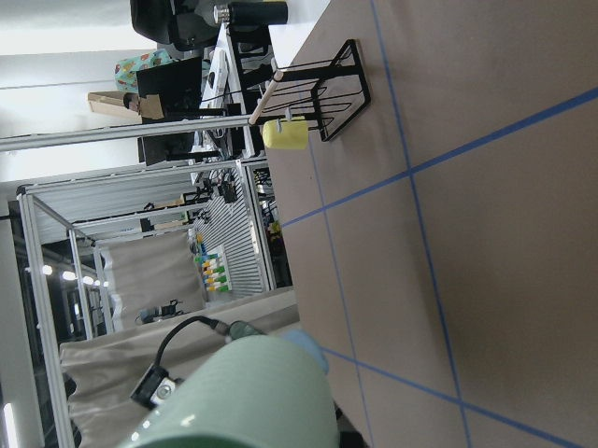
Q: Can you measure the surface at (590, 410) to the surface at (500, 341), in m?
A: Somewhere around 0.140 metres.
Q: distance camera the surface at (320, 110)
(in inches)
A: 40.7 inches from the camera.
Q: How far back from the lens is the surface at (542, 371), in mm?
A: I'd say 565 millimetres.
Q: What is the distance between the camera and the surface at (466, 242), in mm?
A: Estimated at 653 millimetres.
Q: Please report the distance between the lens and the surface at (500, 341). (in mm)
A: 625 millimetres, roughly.
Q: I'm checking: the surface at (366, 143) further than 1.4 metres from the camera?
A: no
